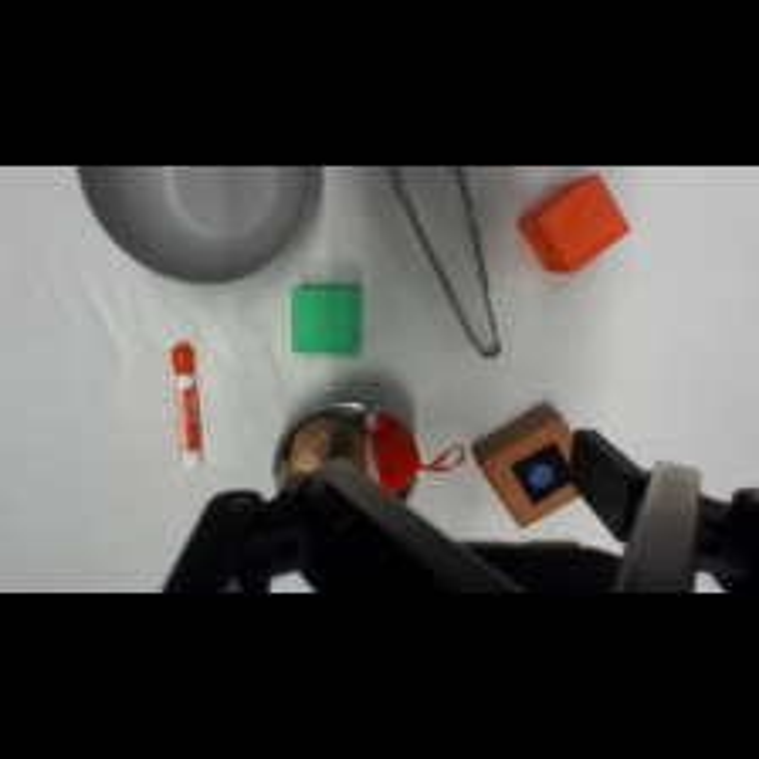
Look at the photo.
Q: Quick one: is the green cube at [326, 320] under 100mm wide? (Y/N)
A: Y
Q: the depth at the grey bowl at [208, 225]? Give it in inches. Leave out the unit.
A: 14.6
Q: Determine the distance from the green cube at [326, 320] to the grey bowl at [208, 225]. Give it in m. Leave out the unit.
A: 0.145
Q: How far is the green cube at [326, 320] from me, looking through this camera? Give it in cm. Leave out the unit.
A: 34.7
